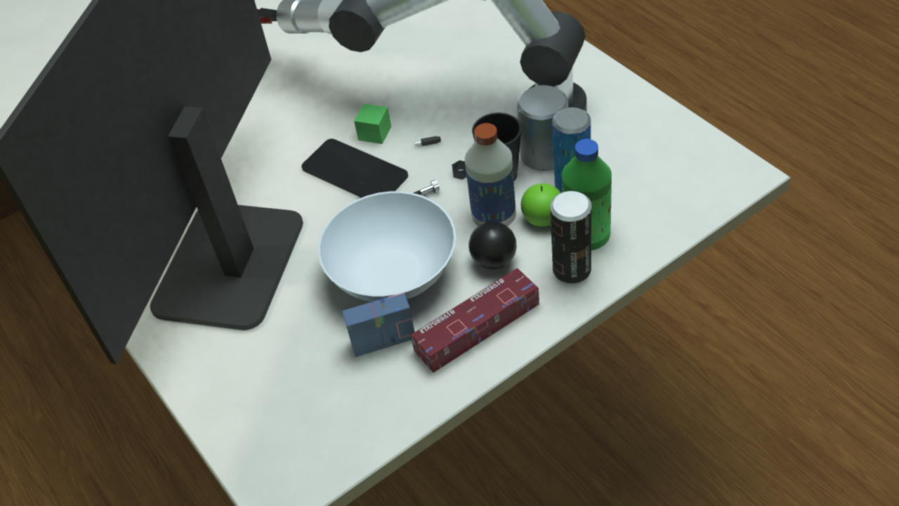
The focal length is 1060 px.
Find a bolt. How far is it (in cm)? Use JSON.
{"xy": [430, 187], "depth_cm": 157.6}
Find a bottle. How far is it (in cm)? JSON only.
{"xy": [593, 185], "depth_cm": 139.2}
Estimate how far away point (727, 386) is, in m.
2.159
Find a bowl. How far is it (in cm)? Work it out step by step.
Position in the image: (387, 245)
Endpoints: (318, 251), (455, 241)
Size in pixels = √((455 − 318)² + (251 − 241)²) = 137 px
Physical size ≈ 18.9 cm
Distance from the camera = focal length × physical size / size in pixels = 1060 × 18.9 / 137 = 146.2 cm
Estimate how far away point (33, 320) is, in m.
2.462
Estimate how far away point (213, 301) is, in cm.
147.7
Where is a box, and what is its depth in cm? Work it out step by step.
Position in the image: (379, 324)
Endpoints: (348, 334), (411, 315)
Size in pixels = √((411 − 348)² + (334 − 315)²) = 66 px
Physical size ≈ 8.4 cm
Distance from the camera = focal length × physical size / size in pixels = 1060 × 8.4 / 66 = 134.9 cm
